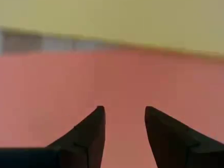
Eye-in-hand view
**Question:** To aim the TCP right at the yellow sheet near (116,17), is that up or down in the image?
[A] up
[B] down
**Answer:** [A] up

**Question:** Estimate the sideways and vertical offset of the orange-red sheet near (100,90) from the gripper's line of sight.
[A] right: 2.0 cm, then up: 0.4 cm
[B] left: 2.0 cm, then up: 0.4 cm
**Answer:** [B] left: 2.0 cm, then up: 0.4 cm

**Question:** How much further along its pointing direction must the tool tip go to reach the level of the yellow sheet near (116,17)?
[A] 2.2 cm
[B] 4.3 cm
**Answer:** [B] 4.3 cm

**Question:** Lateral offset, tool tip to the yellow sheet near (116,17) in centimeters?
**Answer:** Left: 0.7 cm.

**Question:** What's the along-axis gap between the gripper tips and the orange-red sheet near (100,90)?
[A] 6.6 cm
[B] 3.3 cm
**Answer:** [B] 3.3 cm

